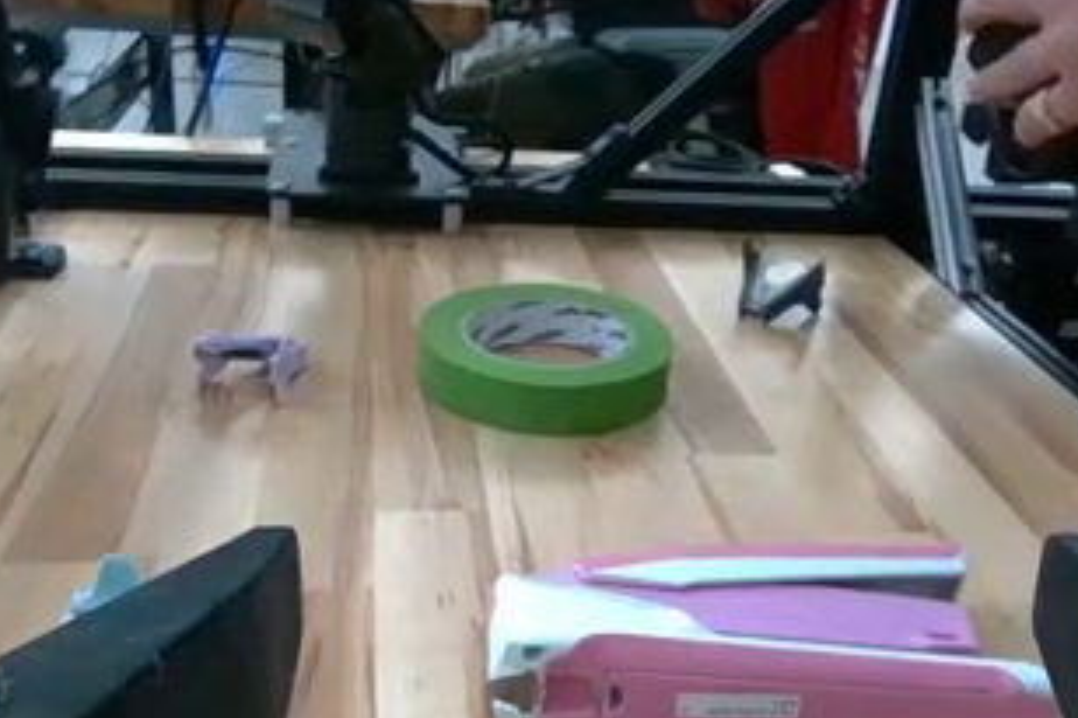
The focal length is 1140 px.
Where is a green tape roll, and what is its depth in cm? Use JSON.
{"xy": [593, 394], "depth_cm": 50.6}
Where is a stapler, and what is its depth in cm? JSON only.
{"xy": [757, 646], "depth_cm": 33.2}
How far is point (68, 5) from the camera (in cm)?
163.2
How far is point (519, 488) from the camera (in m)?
0.465
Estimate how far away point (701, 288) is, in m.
0.692
